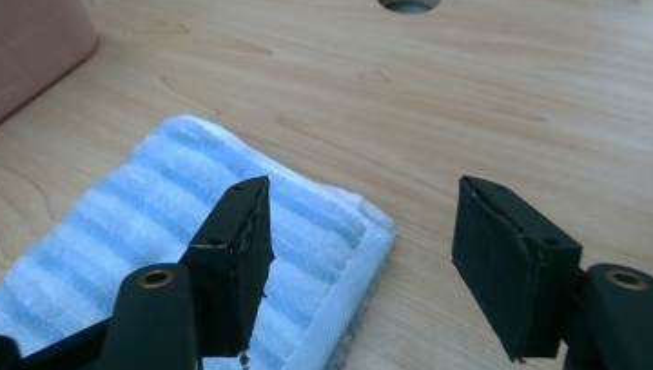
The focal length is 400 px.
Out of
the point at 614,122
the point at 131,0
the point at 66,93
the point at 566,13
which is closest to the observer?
the point at 614,122

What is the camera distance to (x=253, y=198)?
0.299 ft

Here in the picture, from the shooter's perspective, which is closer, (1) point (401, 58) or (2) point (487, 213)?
(2) point (487, 213)

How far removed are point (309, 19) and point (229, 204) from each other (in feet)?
0.78

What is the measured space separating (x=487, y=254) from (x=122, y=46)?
0.959 ft

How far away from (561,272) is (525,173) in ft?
0.47

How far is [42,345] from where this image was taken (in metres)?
0.14

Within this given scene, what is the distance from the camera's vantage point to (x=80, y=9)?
259 millimetres

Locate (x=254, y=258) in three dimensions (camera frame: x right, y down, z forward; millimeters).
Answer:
(-16, 16, 87)

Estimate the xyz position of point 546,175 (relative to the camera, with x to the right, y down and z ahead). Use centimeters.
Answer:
(11.1, -0.5, 19.7)

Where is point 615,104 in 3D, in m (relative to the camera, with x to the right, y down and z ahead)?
(0.166, -0.046, 0.222)

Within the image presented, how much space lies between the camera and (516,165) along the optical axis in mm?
201

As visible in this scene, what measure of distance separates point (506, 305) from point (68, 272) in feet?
0.50

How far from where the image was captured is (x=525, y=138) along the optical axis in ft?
0.69

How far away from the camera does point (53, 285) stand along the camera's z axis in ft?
0.48

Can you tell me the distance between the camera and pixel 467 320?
15.8 cm

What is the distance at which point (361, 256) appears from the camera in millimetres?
154

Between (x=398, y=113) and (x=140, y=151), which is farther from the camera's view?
(x=398, y=113)

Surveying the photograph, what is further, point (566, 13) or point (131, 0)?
point (131, 0)

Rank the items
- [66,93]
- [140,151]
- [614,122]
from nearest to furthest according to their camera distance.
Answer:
[140,151], [614,122], [66,93]

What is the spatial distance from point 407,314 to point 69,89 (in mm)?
251

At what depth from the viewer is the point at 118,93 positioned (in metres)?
0.25

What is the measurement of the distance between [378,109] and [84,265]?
16.4cm
